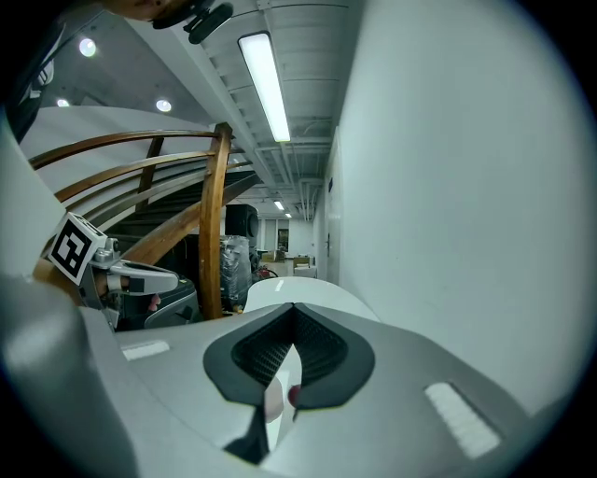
**quick check: the spot at pixel 309,168 or the spot at pixel 298,225 closer to cam?**
The spot at pixel 309,168.

**Depth reading at the spot at pixel 223,290, in metres?**
1.57 m.

**Does the camera see the spot at pixel 412,216 from a shorter distance than the spot at pixel 301,227? Return a boolean.**
True

**If I'm looking through this camera, how far away is the spot at pixel 180,148, in metres?**
1.86 m.

**Estimate the camera's range to the spot at pixel 270,215. Use metres.**
4.08 m.

**How distant is the spot at pixel 298,225 from the spot at pixel 270,215, in metres?**
0.97 m.

